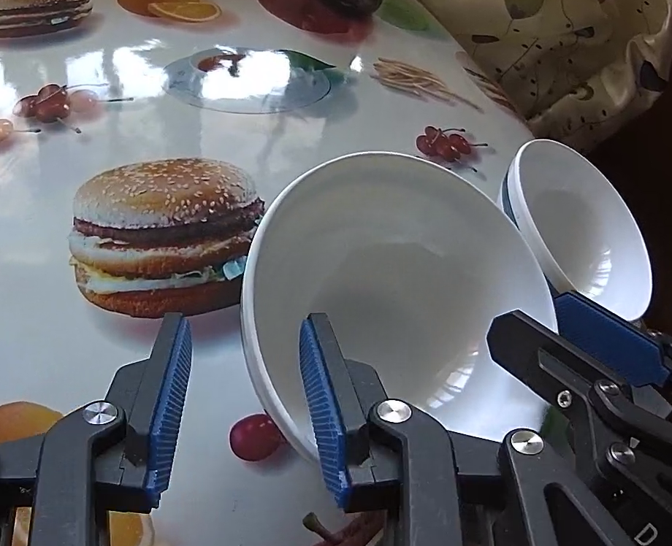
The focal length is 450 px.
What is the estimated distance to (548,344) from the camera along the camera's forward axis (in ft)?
0.421

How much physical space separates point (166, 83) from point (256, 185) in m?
0.087

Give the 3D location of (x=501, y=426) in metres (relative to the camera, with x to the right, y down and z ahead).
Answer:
(0.056, 0.051, 0.136)

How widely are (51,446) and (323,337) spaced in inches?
2.57

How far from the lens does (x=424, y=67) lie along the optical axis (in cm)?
33.6

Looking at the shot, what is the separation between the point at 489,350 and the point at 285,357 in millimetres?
69

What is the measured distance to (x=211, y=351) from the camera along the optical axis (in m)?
0.172

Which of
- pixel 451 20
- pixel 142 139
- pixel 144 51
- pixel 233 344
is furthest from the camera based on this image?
pixel 451 20

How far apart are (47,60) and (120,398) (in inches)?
9.25

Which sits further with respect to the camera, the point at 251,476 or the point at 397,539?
the point at 251,476

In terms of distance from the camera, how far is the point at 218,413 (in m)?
0.162

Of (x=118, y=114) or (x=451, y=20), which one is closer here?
(x=118, y=114)

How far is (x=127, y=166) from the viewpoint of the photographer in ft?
0.641

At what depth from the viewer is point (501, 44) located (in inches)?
18.57

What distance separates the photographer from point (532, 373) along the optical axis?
0.129 meters

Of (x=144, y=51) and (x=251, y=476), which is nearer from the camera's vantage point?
(x=251, y=476)

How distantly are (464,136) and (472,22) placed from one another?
10.40 inches

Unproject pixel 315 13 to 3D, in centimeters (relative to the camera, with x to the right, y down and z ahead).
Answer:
(-0.9, -21.1, 32.6)

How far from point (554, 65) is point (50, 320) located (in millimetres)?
604

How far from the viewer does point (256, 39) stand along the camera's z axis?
280 mm

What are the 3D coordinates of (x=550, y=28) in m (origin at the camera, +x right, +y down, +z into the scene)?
(0.279, -0.279, 0.445)

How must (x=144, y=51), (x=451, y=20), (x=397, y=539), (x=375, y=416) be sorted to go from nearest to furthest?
(x=397, y=539) < (x=375, y=416) < (x=144, y=51) < (x=451, y=20)

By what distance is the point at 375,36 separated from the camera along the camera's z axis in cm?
33.8
